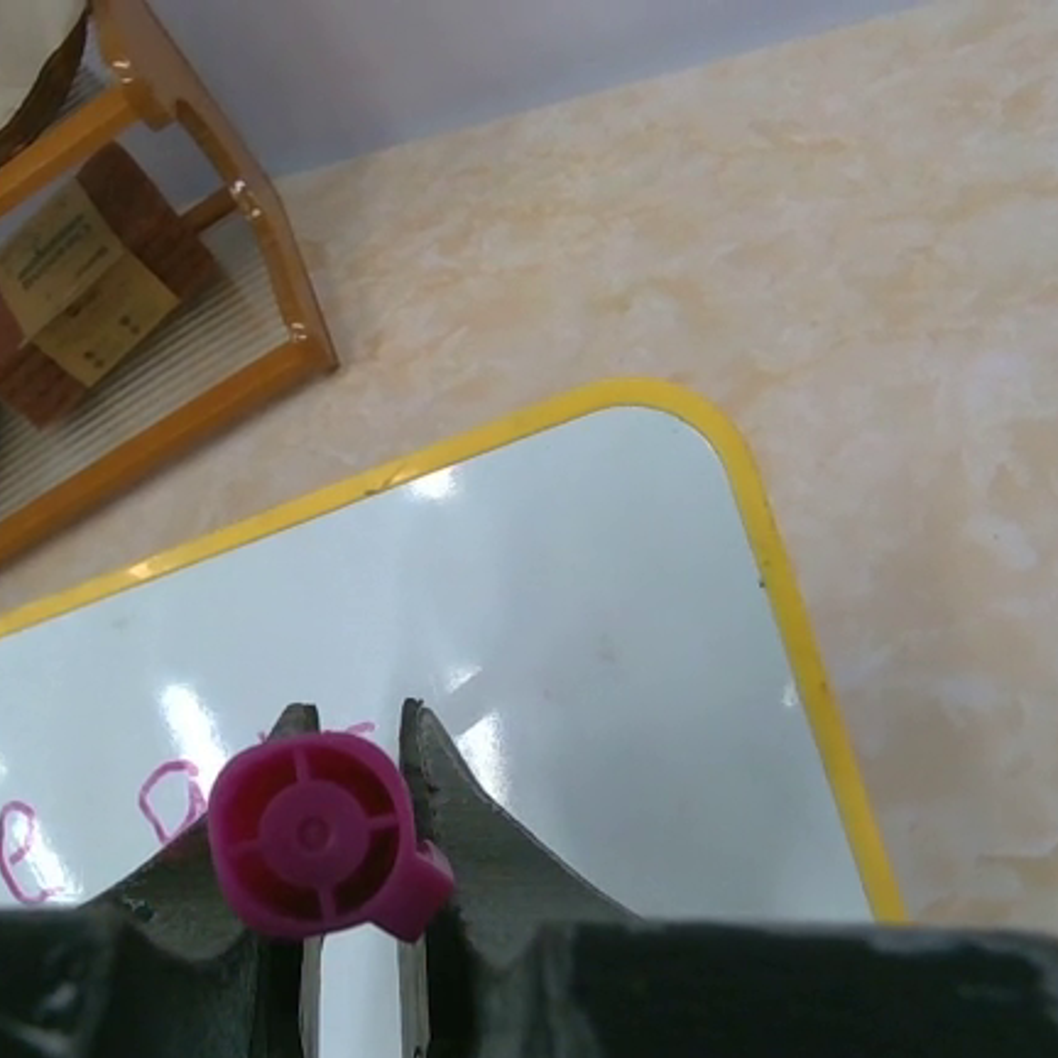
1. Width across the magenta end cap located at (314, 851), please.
1.6 cm.
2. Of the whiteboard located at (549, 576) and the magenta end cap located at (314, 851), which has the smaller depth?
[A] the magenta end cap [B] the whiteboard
A
